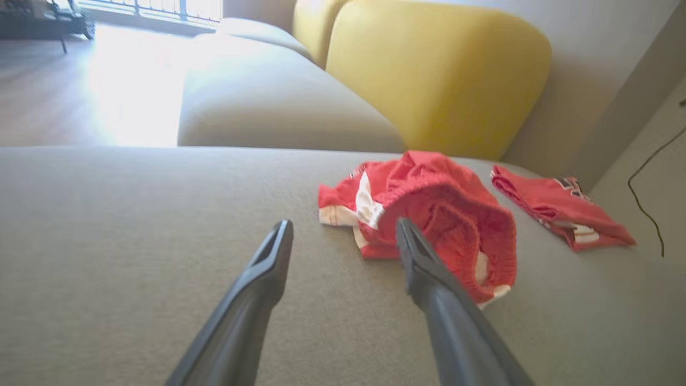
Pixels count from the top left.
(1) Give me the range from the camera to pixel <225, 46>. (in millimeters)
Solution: 1055
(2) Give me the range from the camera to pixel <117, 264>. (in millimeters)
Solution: 189
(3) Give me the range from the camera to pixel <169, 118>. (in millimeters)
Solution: 1230
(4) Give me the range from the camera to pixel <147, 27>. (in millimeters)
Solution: 2771
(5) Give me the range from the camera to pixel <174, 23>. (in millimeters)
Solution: 2848
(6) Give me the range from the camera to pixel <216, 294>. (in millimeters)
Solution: 187
